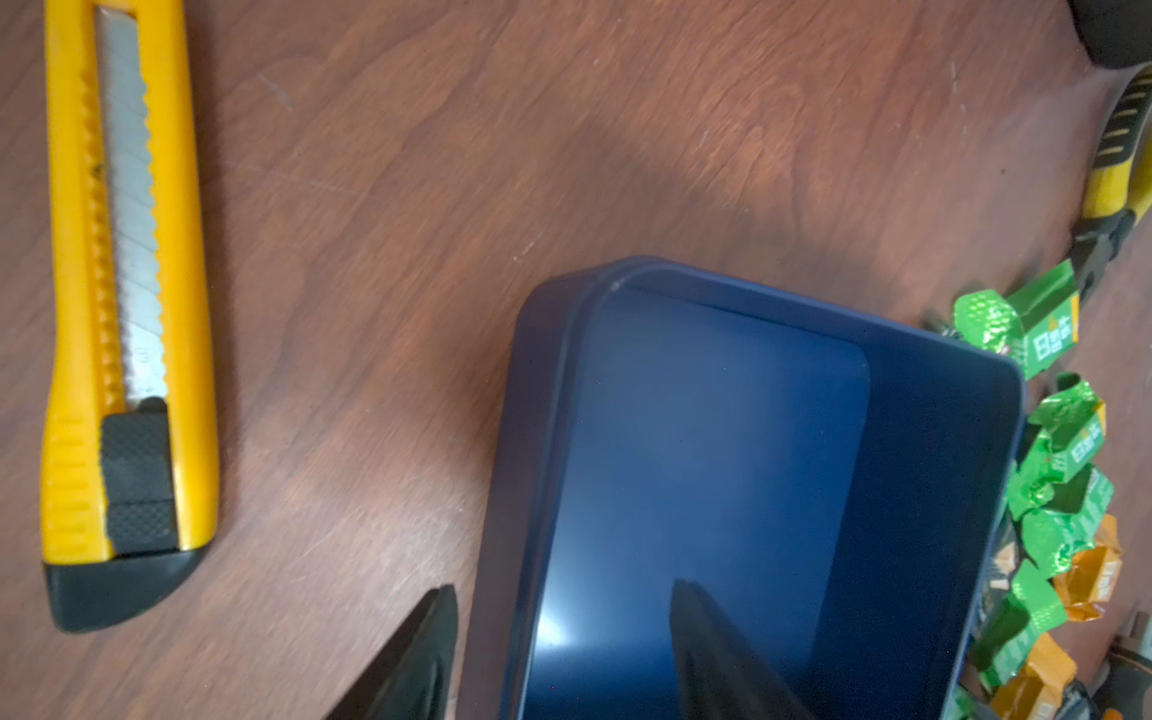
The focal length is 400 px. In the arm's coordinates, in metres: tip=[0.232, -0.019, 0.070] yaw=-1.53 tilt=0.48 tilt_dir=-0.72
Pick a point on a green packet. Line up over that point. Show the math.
Green packet: at (1026, 326)
Where the gripper would land: (515, 491)
Error right in the picture ≈ 0.275 m
Error up in the picture ≈ 0.056 m
Picture right, in the arm's axes = (cos(yaw), sin(yaw)) = (cos(-1.53), sin(-1.53)) = (0.041, -0.999)
Picture up, in the arm's axes = (-sin(yaw), cos(yaw)) = (0.999, 0.041)
Move = error right · picture right + error up · picture up = 0.275 · (0.041, -0.999) + 0.056 · (0.999, 0.041) = (0.067, -0.272) m
Goal = tip + move = (0.232, -0.019) + (0.067, -0.272) = (0.299, -0.291) m
Length of the move = √(0.067² + (-0.272)²) = 0.280 m
Lined up to begin with (within 0.02 m)? 0.280 ≥ 0.02, so no
